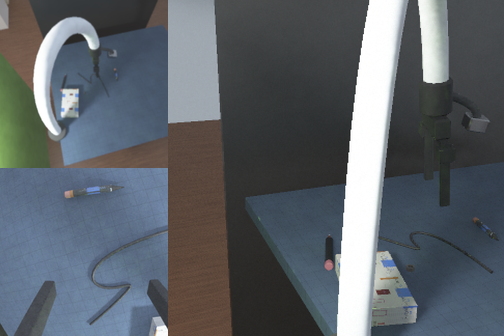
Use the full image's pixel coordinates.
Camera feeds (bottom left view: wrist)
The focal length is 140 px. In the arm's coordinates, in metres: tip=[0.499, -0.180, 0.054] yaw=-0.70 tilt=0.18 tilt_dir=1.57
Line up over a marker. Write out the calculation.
Marker: at (91, 191)
Where the gripper would land: (105, 263)
Gap right in the picture ≈ -0.020 m
Gap up in the picture ≈ 0.111 m
Picture right, in the arm's axes = (cos(yaw), sin(yaw)) = (cos(-0.70), sin(-0.70)) = (0.765, -0.644)
Picture up, in the arm's axes = (-sin(yaw), cos(yaw)) = (0.644, 0.765)
Move = gap right × picture right + gap up × picture up = -0.020 × (0.765, -0.644) + 0.111 × (0.644, 0.765) = (0.056, 0.098) m
Goal = tip + move = (0.499, -0.180) + (0.056, 0.098) = (0.555, -0.082) m
Length of the move = √(0.056² + 0.098²) = 0.113 m
Lined up to begin with (within 0.02 m)? 0.113 ≥ 0.02, so no
